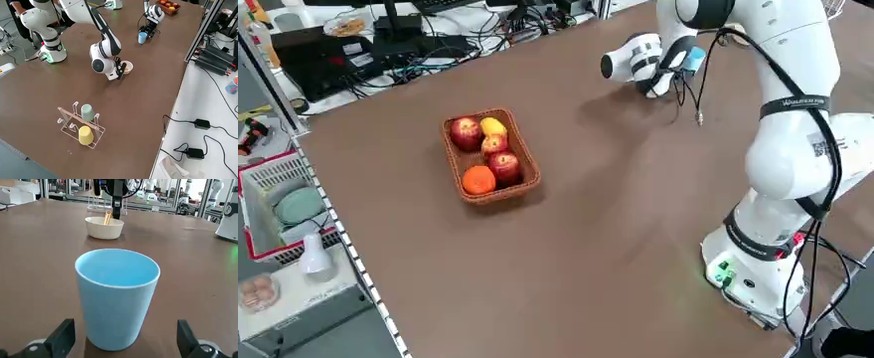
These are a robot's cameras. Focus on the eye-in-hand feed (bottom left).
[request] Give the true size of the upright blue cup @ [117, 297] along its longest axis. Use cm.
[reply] 10.1 centimetres
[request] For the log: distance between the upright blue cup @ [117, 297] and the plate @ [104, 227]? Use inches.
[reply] 15.5 inches
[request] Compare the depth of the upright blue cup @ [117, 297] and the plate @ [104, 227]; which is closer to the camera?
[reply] The upright blue cup
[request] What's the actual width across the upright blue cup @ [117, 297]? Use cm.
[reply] 6.3 centimetres
